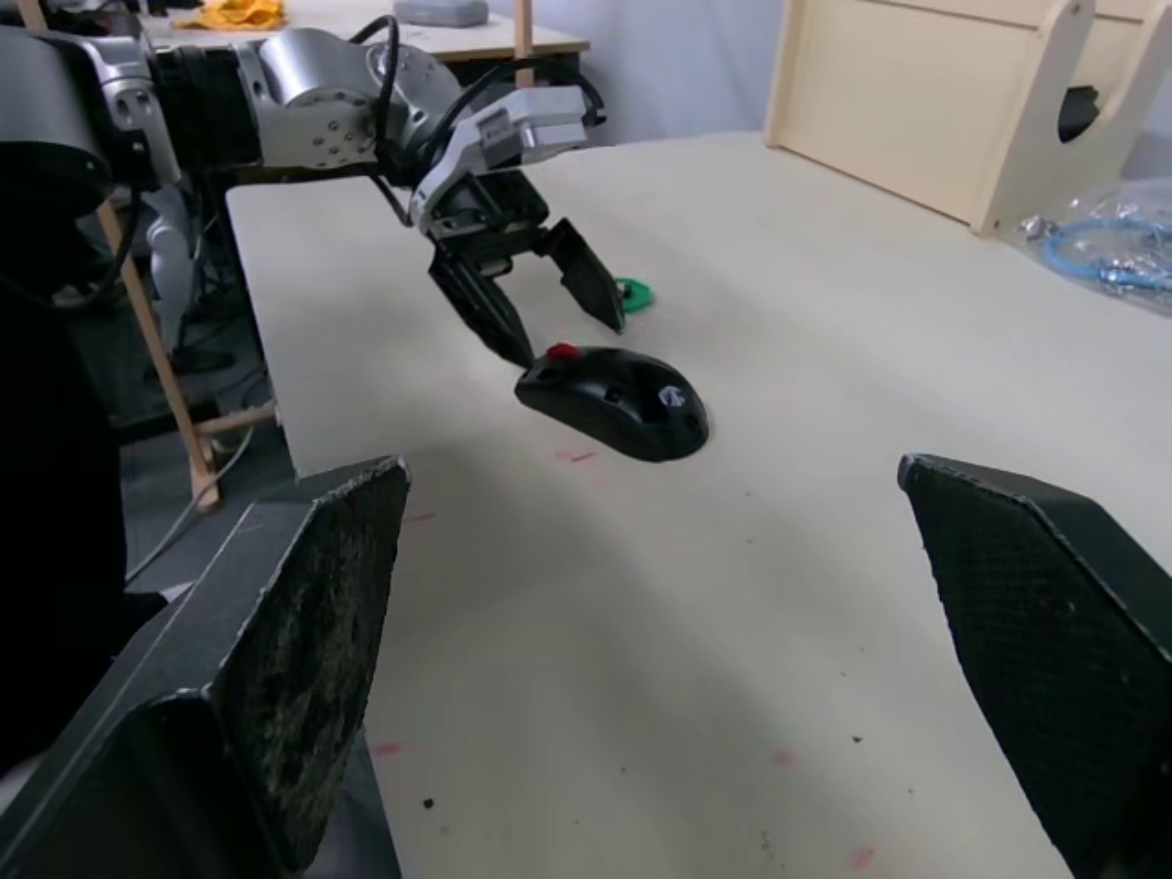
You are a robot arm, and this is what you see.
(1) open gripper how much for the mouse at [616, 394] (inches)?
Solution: Something like 2 in.
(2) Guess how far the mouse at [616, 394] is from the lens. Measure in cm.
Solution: The camera is 36 cm from the mouse at [616, 394].
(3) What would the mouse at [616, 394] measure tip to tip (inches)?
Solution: My estimate is 4 in.
